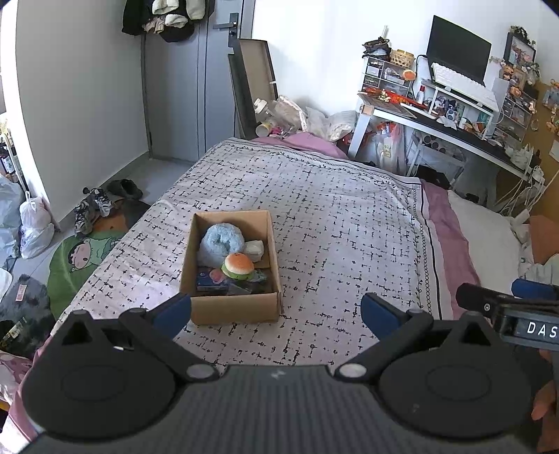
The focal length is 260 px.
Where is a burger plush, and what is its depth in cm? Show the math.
Location: (237, 267)
Endpoints: (225, 260), (251, 273)
Apparent size = √((251 − 225)² + (273 − 260)²) = 29 px
True size ≈ 5.0 cm
Distance = focal length × true size ÷ apparent size = 260 × 5.0 ÷ 29 = 44.8 cm
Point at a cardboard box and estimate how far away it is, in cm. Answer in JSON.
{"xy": [255, 224], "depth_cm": 51.7}
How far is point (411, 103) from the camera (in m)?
0.954
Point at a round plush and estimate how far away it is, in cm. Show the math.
Location: (222, 240)
Endpoints: (216, 268), (227, 223)
Apparent size = √((227 − 216)² + (268 − 223)²) = 46 px
True size ≈ 8.5 cm
Distance = focal length × true size ÷ apparent size = 260 × 8.5 ÷ 46 = 48.0 cm
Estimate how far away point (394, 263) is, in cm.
55.0
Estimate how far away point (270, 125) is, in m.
1.103
